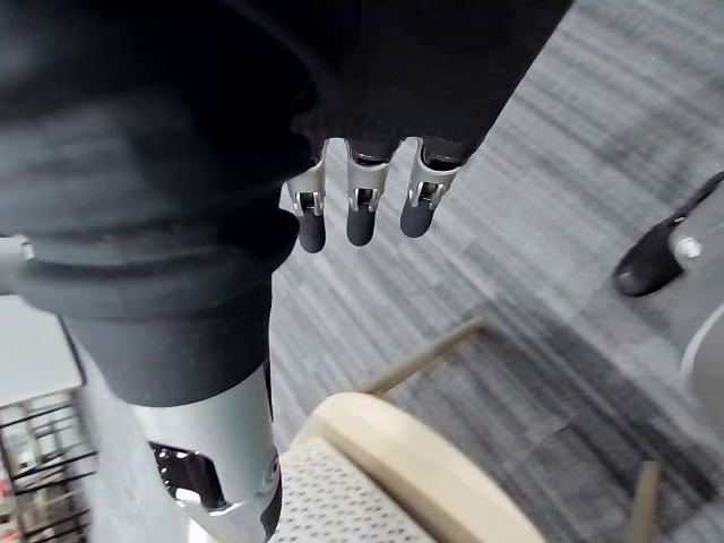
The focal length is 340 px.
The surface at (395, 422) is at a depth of thirty-four centimetres.
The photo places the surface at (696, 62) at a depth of forty-five centimetres.
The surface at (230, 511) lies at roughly nine centimetres from the camera.
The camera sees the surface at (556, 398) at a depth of sixty centimetres.
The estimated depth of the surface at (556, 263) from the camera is fifty-eight centimetres.
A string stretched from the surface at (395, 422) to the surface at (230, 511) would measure twenty-seven centimetres.
